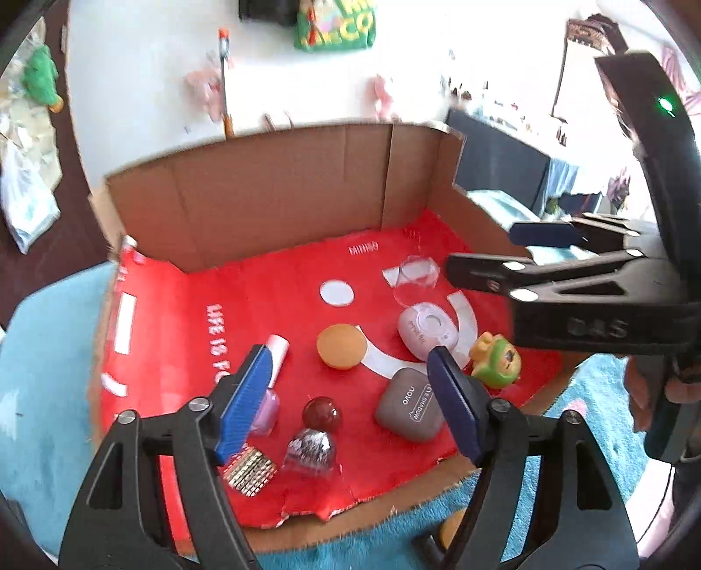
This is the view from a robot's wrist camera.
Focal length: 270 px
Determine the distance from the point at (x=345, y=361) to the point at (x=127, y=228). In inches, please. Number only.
9.3
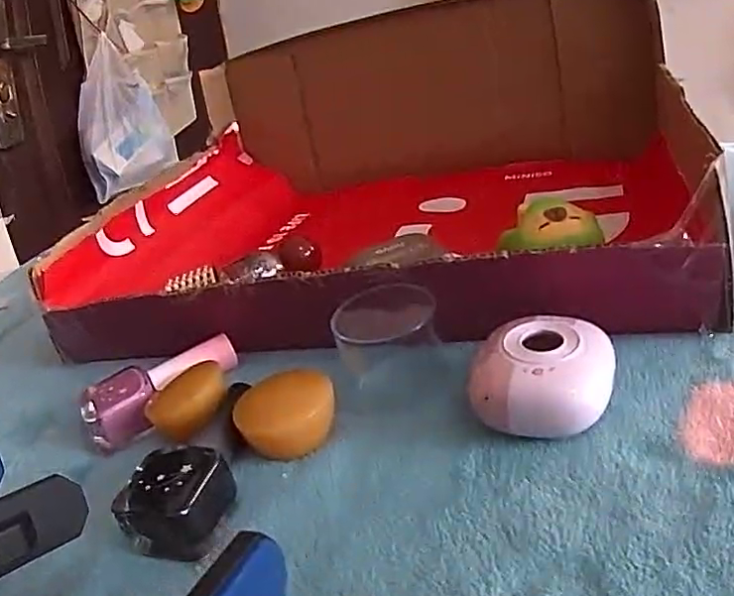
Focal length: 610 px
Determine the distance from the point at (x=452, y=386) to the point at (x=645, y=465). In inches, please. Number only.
3.2
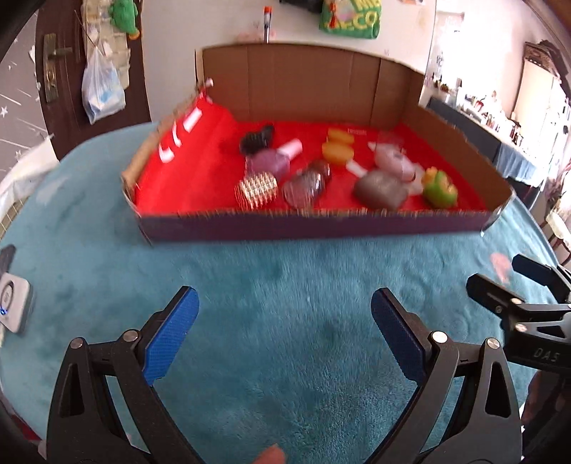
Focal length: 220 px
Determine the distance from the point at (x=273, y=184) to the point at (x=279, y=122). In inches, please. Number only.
8.0
